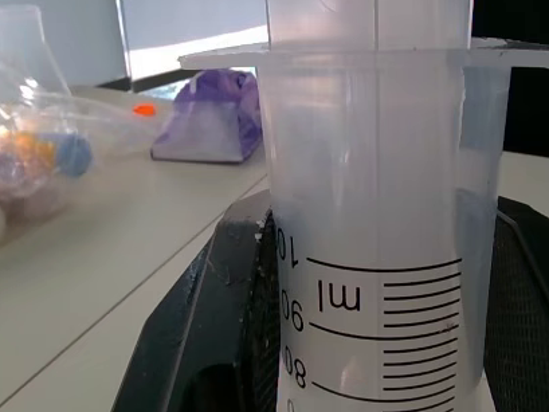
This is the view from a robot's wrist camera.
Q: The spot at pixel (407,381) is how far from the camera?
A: 8.0 cm
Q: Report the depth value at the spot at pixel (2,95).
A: 51.5 cm
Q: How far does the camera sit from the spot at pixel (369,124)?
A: 7.0 cm
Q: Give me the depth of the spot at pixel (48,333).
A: 32.9 cm
